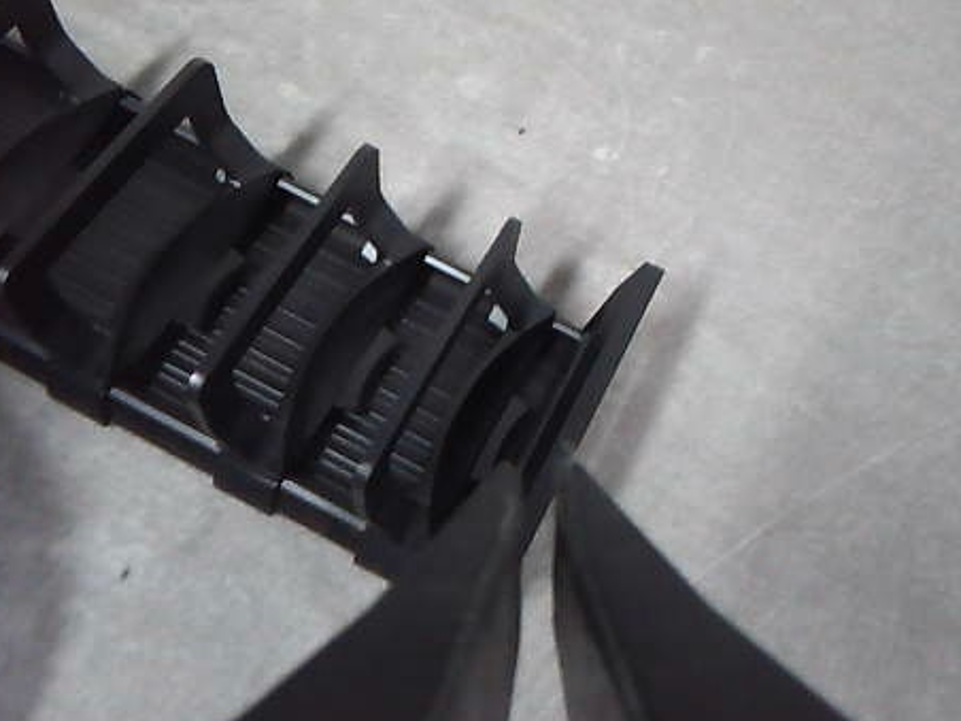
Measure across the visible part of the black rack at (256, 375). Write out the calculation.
Real size ≈ 11.6 cm
Opposite edges: (93, 418), (233, 127)
Apparent size = √((233 - 93)² + (418 - 127)²) = 323 px
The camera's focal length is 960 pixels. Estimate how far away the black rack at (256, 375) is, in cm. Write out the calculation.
Depth = focal length × real size / apparent size = 960 × 11.6 / 323 = 34.5 cm
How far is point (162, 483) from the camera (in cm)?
34.0
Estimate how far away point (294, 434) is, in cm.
33.0
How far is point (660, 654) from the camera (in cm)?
7.7
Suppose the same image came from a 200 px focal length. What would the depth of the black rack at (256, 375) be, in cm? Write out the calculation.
Depth = focal length × real size / apparent size = 200 × 11.6 / 323 = 7.2 cm
